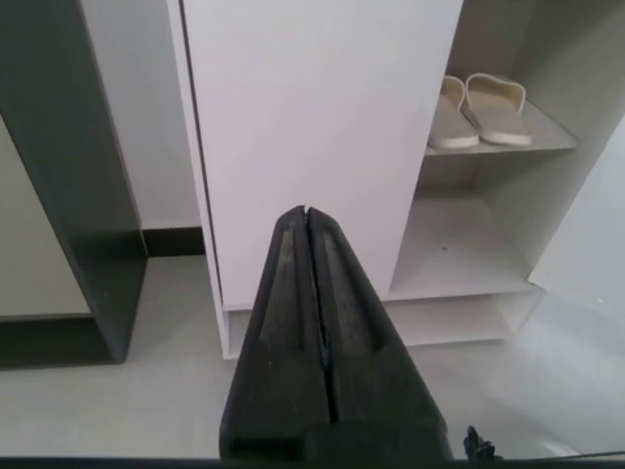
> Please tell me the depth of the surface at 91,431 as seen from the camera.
The estimated depth of the surface at 91,431 from the camera is 56.4 centimeters.
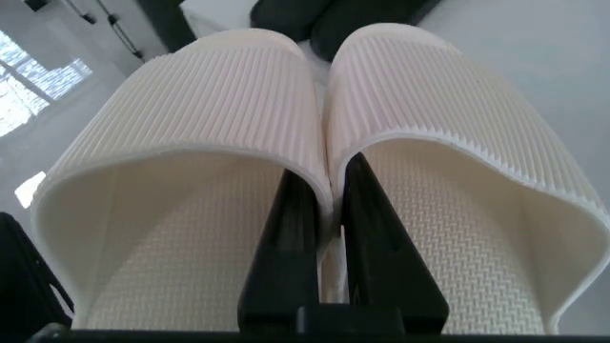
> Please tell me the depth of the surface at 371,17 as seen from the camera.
The estimated depth of the surface at 371,17 from the camera is 35.8 centimeters.
